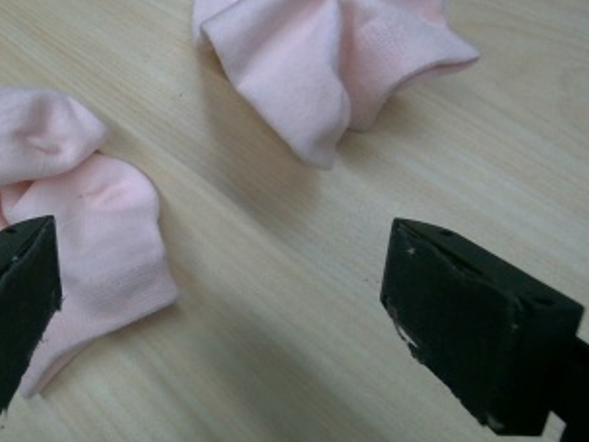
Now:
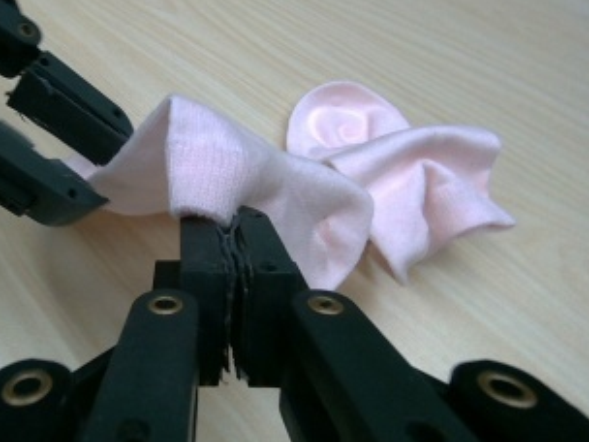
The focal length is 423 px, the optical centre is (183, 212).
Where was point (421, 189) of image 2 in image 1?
[333, 35]
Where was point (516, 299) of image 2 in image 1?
[493, 154]
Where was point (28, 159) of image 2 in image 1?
moved
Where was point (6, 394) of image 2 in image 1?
on the gripper
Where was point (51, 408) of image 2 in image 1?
on the gripper
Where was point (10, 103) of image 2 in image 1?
moved
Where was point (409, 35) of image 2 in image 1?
out of view
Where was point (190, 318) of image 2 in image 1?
on the gripper
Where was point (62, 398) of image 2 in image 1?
on the gripper
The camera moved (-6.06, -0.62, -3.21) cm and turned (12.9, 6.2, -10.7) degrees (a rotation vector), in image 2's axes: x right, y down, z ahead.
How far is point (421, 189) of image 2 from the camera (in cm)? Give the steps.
Match in image 1: (333, 35)
Lens distortion: small
With the camera's turn undone = (333, 35) rotated by (-12.9, -6.2, 10.7) degrees = (295, 166)
Disparity in x = 295 - 421 = -126 px
Pixels from centre = 295 - 183 = 112 px
Depth = (focal length × move right - pixels from centre × move ahead) / disparity = (423 × (-6.06) - 112 × (-3.21)) / (-126) = (-2563.38 - (-359.52)) / (-126) = -2203.86 / (-126) = 17.5 cm
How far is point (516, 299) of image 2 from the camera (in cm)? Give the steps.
Match in image 1: (493, 154)
Lens distortion: small
With the camera's turn undone = (493, 154) rotated by (-12.9, -6.2, 10.7) degrees = (426, 301)
Disparity in x = 426 - 516 = -90 px
Pixels from centre = 426 - 183 = 243 px
Depth = (focal length × move right - pixels from centre × move ahead) / disparity = (423 × (-6.06) - 243 × (-3.21)) / (-90) = (-2563.38 - (-780.03)) / (-90) = -1783.35 / (-90) = 19.8 cm
